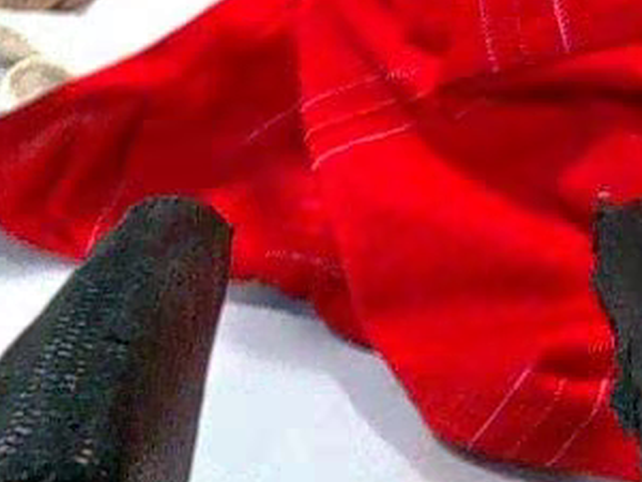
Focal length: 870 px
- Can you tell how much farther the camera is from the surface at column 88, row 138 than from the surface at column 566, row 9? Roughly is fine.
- 8 cm
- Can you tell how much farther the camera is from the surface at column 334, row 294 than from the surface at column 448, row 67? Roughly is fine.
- 3 cm
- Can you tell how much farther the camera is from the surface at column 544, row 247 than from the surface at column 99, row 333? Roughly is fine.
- 10 cm
